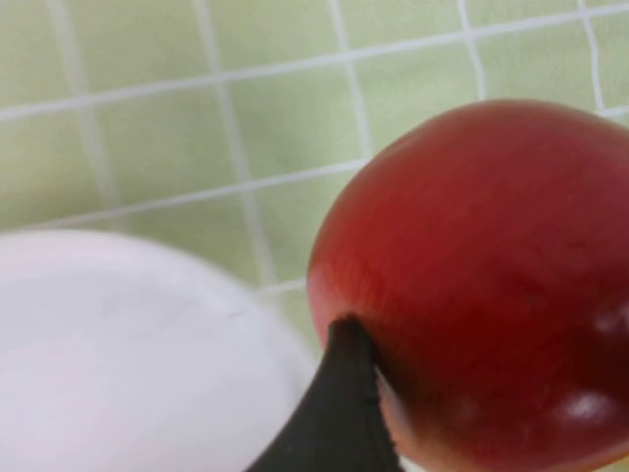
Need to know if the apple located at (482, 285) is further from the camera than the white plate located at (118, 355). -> no
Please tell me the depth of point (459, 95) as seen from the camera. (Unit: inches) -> approximately 9.0 inches
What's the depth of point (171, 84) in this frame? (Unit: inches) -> approximately 8.5 inches
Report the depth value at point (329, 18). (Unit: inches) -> approximately 8.7 inches
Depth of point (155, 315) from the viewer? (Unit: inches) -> approximately 8.4 inches
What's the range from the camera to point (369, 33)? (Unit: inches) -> approximately 8.8 inches
